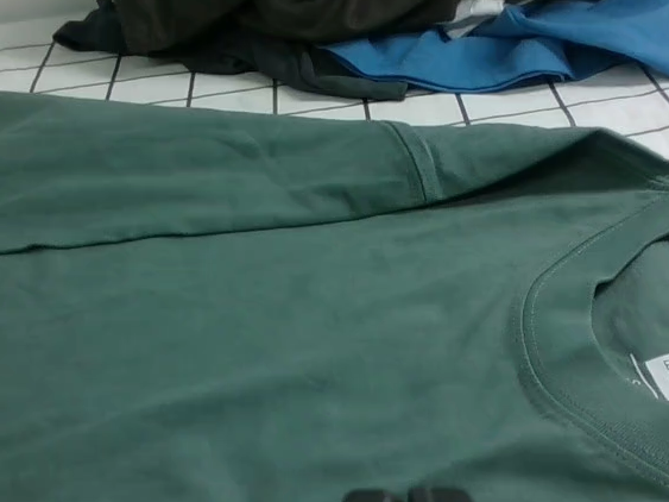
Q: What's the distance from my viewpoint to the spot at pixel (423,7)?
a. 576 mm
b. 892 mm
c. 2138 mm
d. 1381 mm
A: a
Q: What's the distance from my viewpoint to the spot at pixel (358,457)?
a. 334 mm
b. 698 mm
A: a
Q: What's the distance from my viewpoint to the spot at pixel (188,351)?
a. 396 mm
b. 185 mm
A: a
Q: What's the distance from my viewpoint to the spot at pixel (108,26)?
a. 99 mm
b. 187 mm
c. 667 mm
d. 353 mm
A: c
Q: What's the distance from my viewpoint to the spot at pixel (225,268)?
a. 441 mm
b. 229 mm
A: a
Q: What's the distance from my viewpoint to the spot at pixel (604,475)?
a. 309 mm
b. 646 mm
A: a
